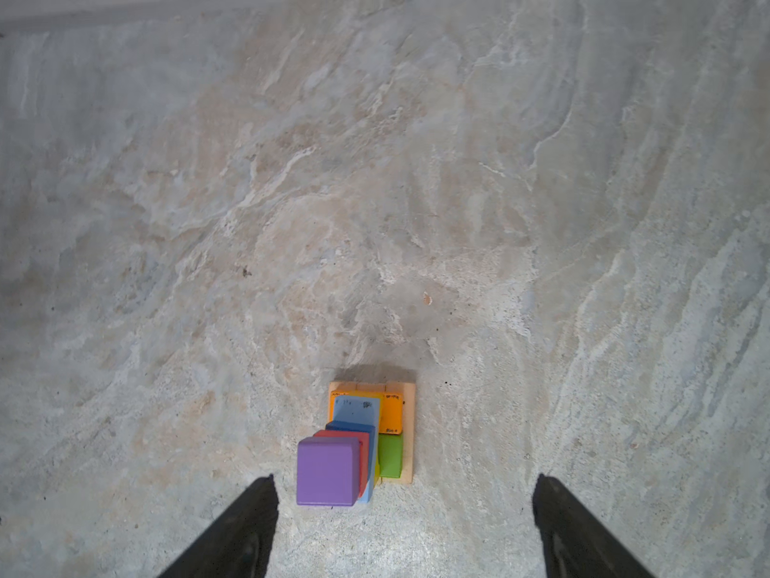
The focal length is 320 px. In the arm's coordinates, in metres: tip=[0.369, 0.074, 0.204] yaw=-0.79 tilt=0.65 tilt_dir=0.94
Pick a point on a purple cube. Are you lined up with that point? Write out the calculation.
Purple cube: pixel (328, 456)
Spot straight below the gripper: (427, 415)
Gap right in the image ≈ -0.045 m
Gap up in the image ≈ -0.006 m
Image right, in the arm's axes = (cos(yaw), sin(yaw)) = (cos(-0.79), sin(-0.79)) = (0.704, -0.710)
Image up, in the arm's axes = (-sin(yaw), cos(yaw)) = (0.710, 0.704)
Move = gap right × image right + gap up × image up = -0.045 × (0.704, -0.710) + (-0.006) × (0.710, 0.704) = (-0.036, 0.028) m
New position = tip + move = (0.369, 0.074) + (-0.036, 0.028) = (0.333, 0.102) m
Length of the move = √((-0.036)² + 0.028²) = 0.046 m
Lined up (within 0.02 m)? 0.046 ≥ 0.02, so no
